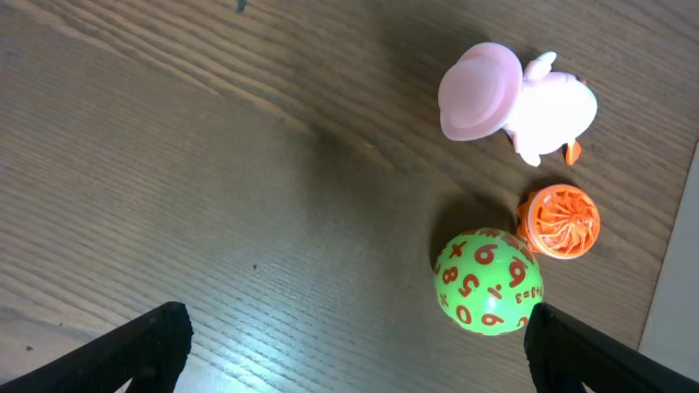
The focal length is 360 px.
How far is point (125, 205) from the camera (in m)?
0.247
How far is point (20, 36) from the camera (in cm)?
25.2
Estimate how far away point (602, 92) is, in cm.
28.1
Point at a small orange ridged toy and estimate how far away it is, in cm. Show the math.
Position in the image: (559, 213)
Endpoints: (520, 222), (600, 222)
Size in pixels = 600 - 520 = 80 px
True size ~ 5.4 cm
Distance = focal length * true size / size in pixels = 360 * 5.4 / 80 = 24.3 cm
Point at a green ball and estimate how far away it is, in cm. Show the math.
Position in the image: (488, 283)
Endpoints: (476, 229), (500, 333)
Size in pixels = sqrt((500 - 476)**2 + (333 - 229)**2) = 107 px
True size ~ 6.2 cm
Distance = focal length * true size / size in pixels = 360 * 6.2 / 107 = 20.9 cm
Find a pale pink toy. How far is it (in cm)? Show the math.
Position in the image: (537, 104)
Endpoints: (444, 77), (589, 124)
Size in pixels = sqrt((589 - 444)**2 + (124 - 77)**2) = 152 px
True size ~ 10.2 cm
Distance = focal length * true size / size in pixels = 360 * 10.2 / 152 = 24.2 cm
